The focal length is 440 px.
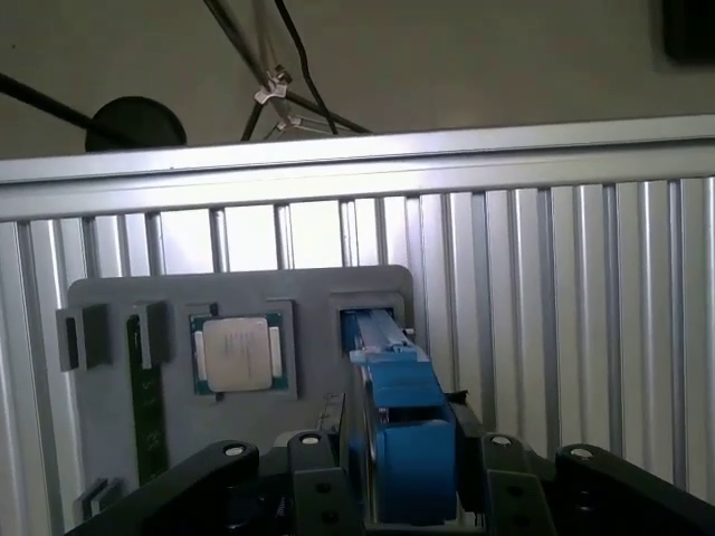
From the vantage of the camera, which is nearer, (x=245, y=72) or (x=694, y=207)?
(x=694, y=207)

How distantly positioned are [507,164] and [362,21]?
37.94 inches

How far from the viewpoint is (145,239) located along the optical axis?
267 mm

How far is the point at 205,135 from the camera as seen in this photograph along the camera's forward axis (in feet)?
3.50

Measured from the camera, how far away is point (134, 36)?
1.06m

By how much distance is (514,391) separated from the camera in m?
0.27

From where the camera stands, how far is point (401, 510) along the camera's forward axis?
4.56 inches

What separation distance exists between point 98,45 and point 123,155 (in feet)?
3.48

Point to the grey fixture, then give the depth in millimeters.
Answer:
[167, 288], 260 millimeters

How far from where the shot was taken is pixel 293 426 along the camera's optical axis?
26.1cm

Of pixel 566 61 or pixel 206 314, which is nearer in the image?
pixel 206 314

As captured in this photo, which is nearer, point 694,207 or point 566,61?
point 694,207

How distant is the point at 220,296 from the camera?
0.865 ft

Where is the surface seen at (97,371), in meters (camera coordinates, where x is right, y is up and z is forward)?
(-0.152, -0.057, 0.257)

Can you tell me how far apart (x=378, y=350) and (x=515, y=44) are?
113.4 centimetres

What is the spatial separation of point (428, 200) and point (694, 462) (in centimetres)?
23.2

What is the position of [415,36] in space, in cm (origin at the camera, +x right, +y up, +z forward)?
(14.0, 57.4, 105.9)

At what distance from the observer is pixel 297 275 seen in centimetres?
26.2

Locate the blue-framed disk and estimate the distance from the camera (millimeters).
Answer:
(392, 392), 133 millimeters
